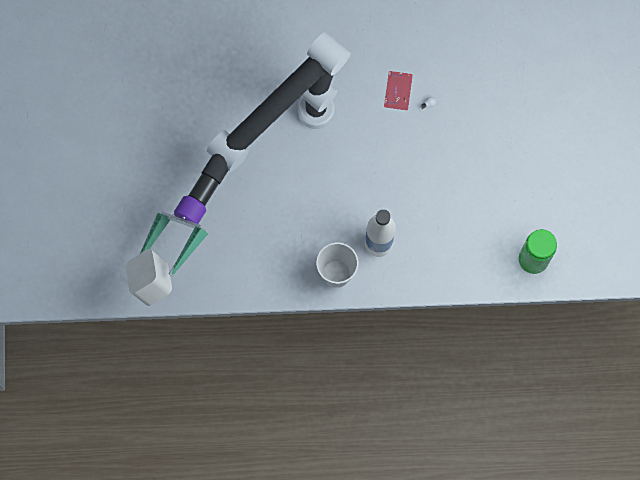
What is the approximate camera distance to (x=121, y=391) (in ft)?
15.29

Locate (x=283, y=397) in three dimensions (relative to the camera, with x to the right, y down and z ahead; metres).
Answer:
(-0.094, 0.405, 4.662)

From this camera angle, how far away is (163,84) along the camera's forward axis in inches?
157.79

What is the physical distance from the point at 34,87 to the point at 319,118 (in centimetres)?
63.5

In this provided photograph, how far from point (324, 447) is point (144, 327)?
56.1cm

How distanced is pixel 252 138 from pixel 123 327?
3.478 ft

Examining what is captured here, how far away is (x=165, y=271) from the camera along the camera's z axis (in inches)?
149.08

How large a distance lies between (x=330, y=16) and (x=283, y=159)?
1.144 feet

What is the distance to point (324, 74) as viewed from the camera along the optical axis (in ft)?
12.27

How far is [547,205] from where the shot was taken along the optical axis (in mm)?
3949

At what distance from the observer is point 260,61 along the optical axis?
402.3 cm

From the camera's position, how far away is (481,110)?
4000 millimetres

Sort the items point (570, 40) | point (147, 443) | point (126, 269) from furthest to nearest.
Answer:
point (147, 443) → point (570, 40) → point (126, 269)

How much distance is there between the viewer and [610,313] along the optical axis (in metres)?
4.72

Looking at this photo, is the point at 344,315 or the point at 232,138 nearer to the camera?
the point at 232,138

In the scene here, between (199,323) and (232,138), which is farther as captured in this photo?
(199,323)

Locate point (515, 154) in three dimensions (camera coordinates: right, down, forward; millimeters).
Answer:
(429, -187, 3976)
